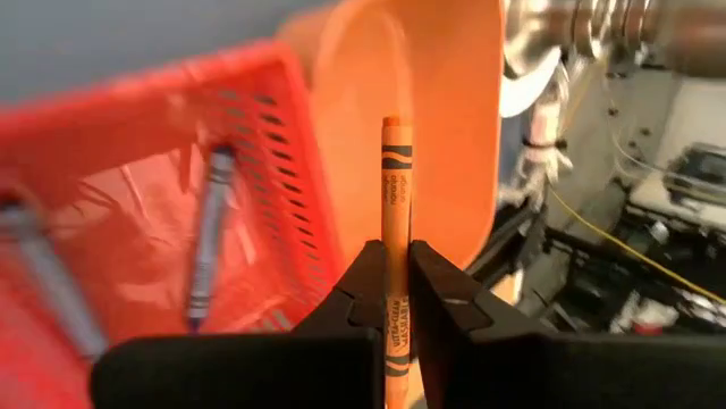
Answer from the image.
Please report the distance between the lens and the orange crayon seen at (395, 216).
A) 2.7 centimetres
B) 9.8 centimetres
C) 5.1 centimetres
B
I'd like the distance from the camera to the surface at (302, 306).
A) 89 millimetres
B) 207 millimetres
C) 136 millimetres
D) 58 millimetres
B
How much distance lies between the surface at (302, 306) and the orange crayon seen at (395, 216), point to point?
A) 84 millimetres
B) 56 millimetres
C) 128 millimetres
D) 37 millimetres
C
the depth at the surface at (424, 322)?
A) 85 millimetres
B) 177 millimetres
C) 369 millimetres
A
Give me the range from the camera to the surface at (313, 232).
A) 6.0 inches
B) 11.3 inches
A
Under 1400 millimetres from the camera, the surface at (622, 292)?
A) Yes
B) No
B
